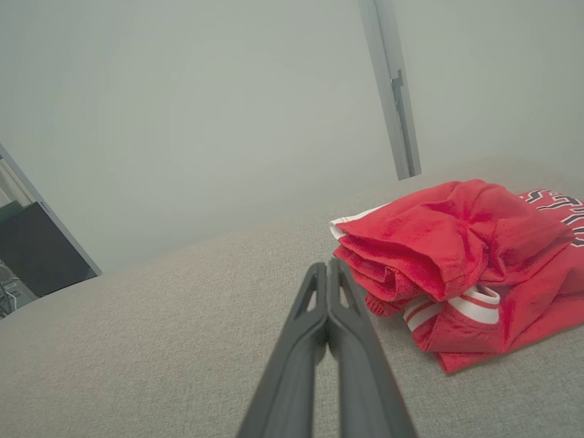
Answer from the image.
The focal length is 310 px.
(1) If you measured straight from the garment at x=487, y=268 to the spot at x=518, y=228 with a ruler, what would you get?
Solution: 0.038 m
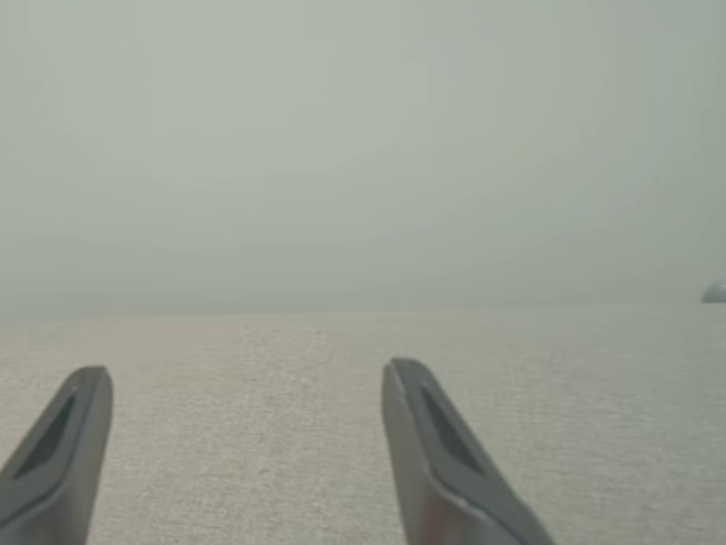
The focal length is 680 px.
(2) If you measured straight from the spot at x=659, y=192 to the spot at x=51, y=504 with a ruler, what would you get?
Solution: 0.695 m
